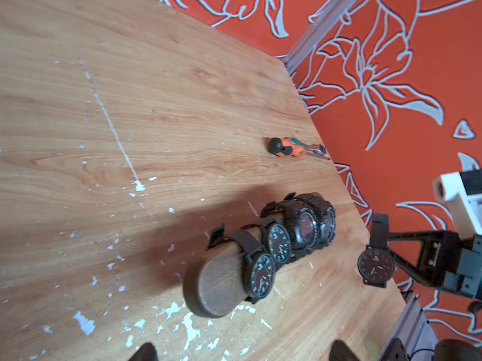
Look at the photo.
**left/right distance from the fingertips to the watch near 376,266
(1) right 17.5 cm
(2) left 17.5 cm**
1

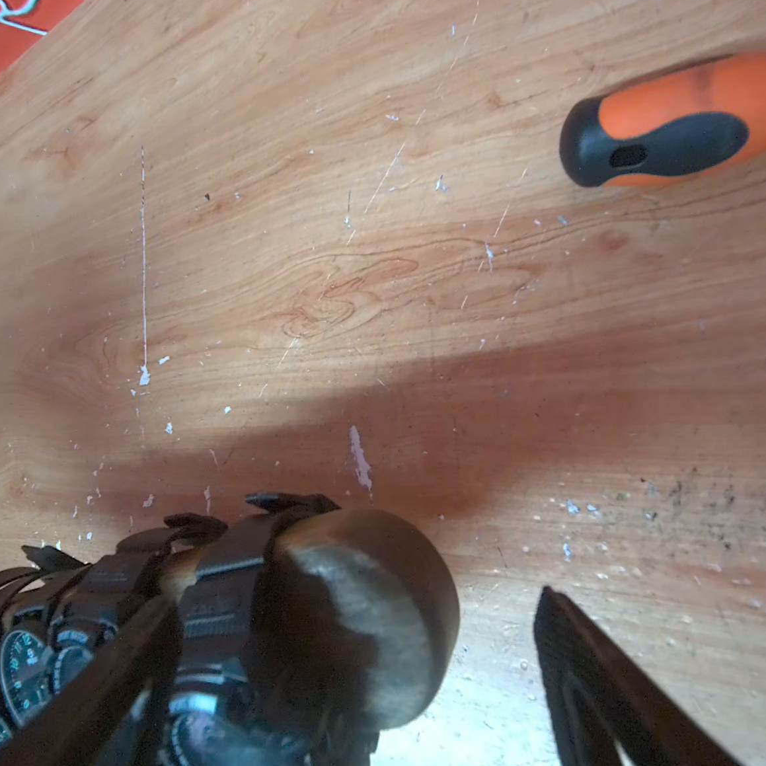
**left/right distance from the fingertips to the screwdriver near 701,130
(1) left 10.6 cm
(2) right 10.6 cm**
2

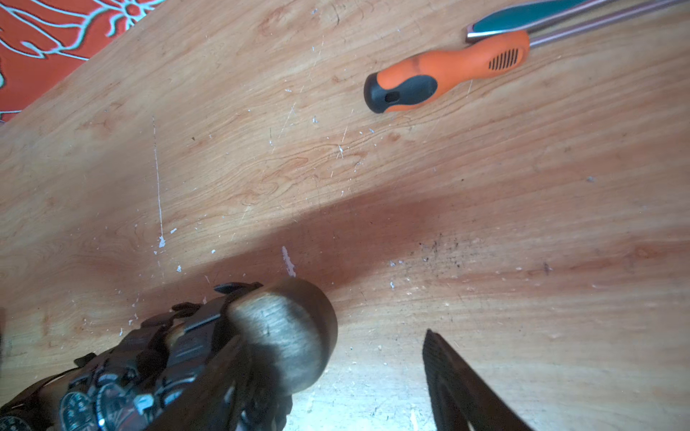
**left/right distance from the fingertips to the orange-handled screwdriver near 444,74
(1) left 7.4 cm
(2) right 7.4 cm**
2

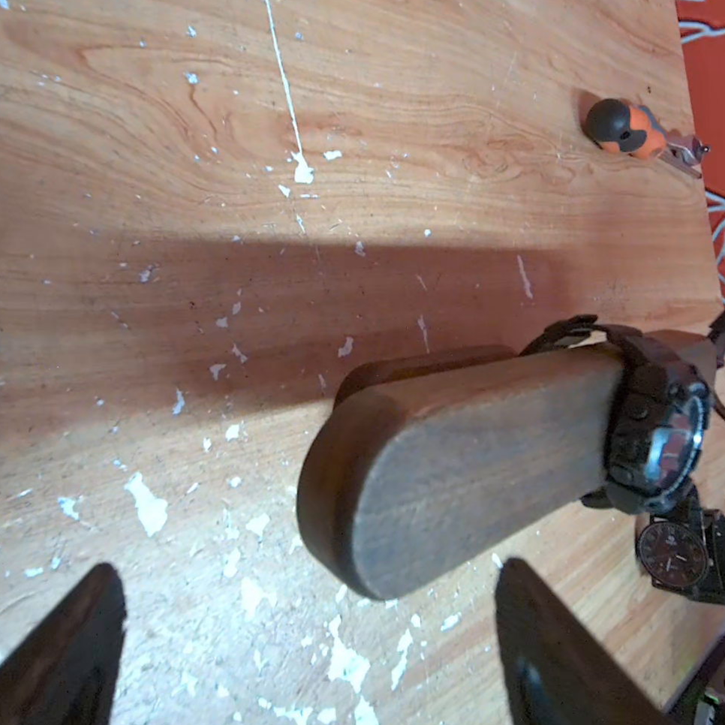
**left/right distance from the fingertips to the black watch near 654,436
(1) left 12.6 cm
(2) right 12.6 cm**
2

